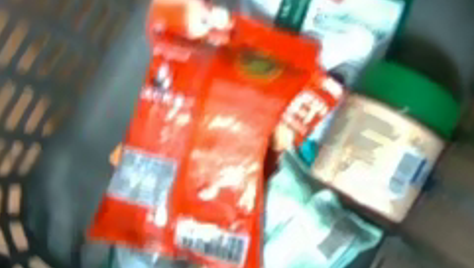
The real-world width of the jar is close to 7 centimeters.
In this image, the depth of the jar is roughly 38 centimeters.
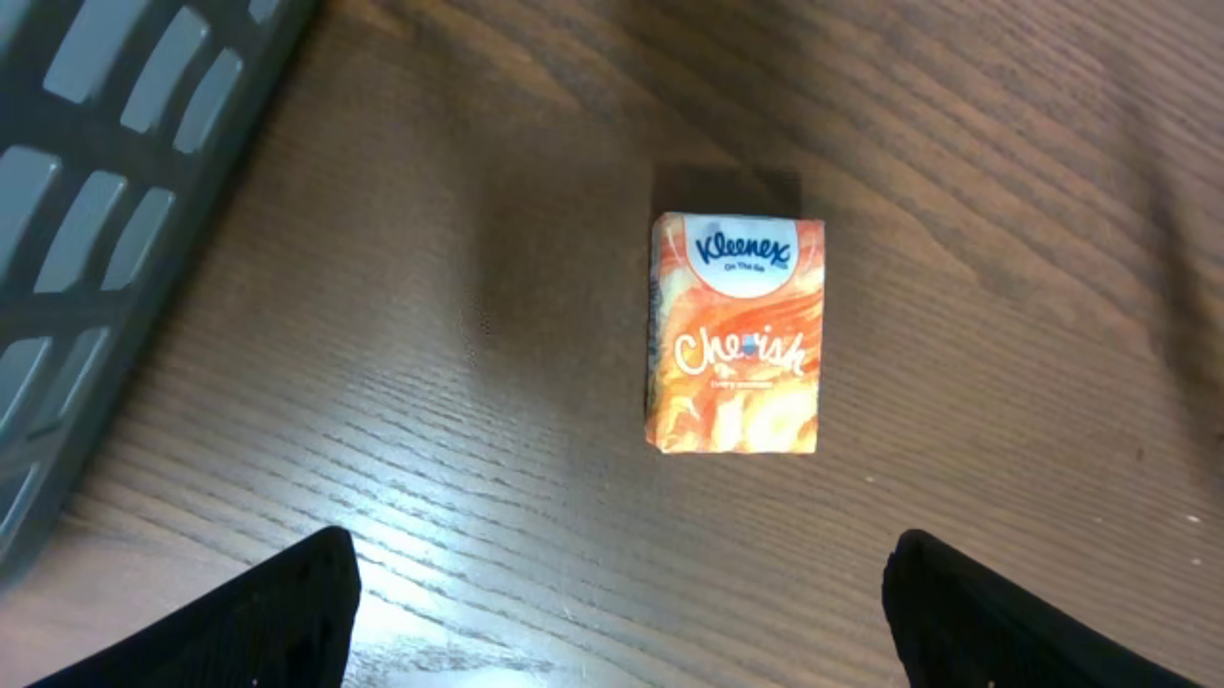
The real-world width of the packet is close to 5 centimeters.
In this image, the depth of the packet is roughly 19 centimeters.
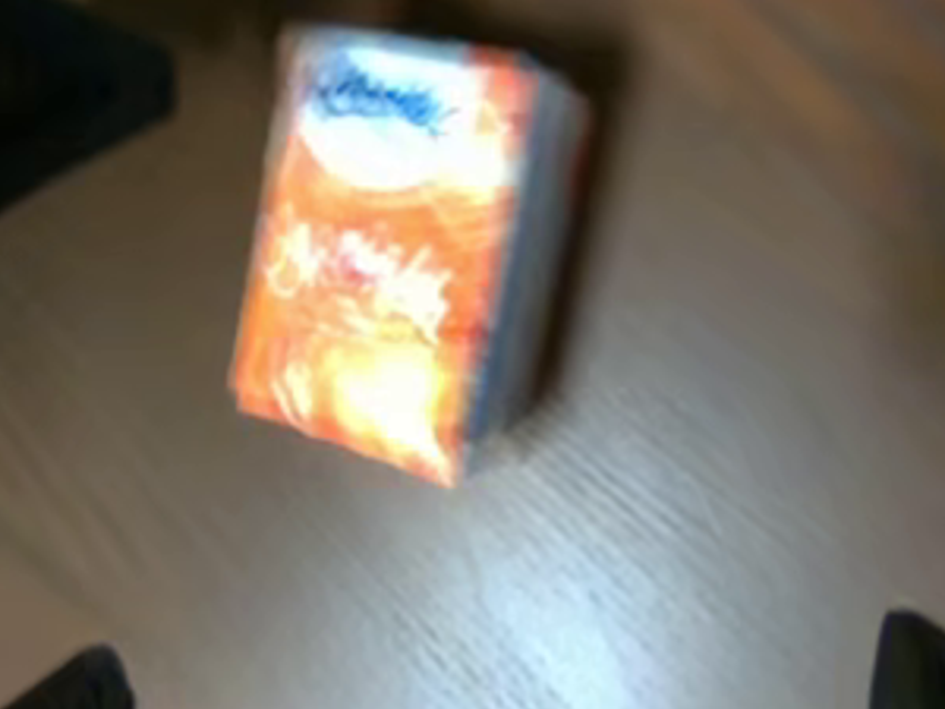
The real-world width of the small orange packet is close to 5 centimeters.
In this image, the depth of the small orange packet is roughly 17 centimeters.
